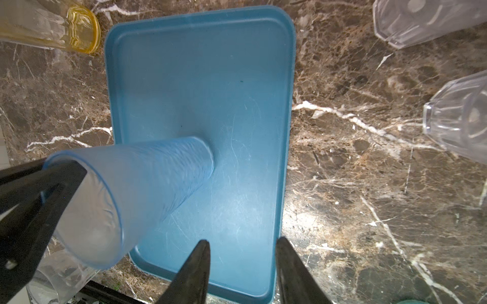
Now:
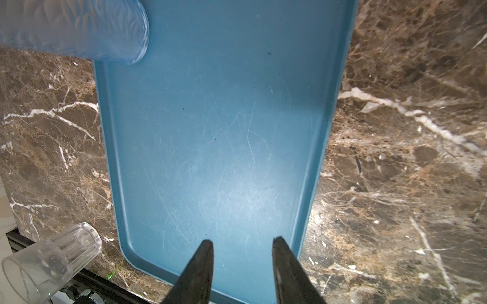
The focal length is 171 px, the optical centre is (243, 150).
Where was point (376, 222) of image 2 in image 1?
[336, 203]
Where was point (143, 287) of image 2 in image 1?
[149, 292]
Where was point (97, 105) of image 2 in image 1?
[110, 128]
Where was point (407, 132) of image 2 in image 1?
[346, 130]
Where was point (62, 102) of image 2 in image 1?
[80, 128]
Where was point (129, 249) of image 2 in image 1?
[136, 254]
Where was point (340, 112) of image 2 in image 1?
[297, 119]
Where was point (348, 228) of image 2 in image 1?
[316, 211]
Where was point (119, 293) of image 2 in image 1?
[126, 302]
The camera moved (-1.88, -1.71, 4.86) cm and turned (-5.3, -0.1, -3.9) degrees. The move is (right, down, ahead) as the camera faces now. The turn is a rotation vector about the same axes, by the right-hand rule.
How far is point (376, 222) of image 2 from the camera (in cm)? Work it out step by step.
In image 1: (336, 203)
Lens distortion: small
Corrected for the turn = (336, 203) rotated by (5.3, 0.1, 3.9) degrees = (331, 192)
Shift in x = 331 - 376 = -45 px
Pixels from centre = 331 - 243 = 88 px
Depth = (focal length · move right - pixels from centre · move ahead) / shift = (171 · (-1.88) - 88 · 4.86) / (-45) = (-321.48 - 427.68) / (-45) = -749.16 / (-45) = 16.6 cm
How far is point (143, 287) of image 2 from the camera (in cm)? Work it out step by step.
In image 1: (149, 292)
Lens distortion: small, but non-square pixels can throw off triangulation
Estimated depth ≈ 31.7 cm
